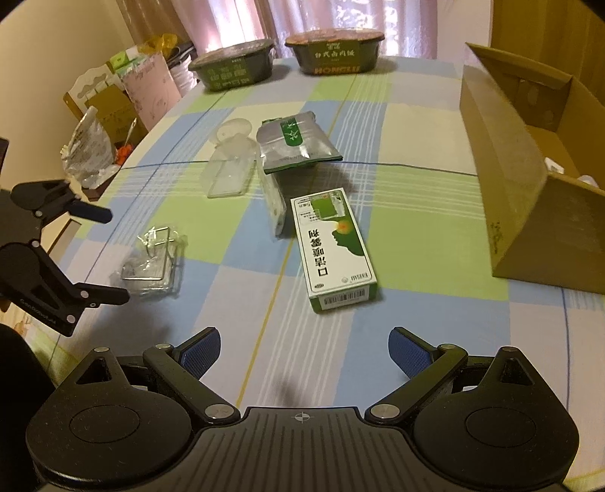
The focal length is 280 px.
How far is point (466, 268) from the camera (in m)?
0.238
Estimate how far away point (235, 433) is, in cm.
4.7
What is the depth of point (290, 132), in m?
0.289
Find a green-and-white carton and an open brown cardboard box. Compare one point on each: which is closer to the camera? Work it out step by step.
Green-and-white carton: at (335, 246), depth ≈ 24.0 cm
Open brown cardboard box: at (529, 182), depth ≈ 14.9 cm
Compare the depths: 14.9 < 24.0
Closer to the camera: open brown cardboard box
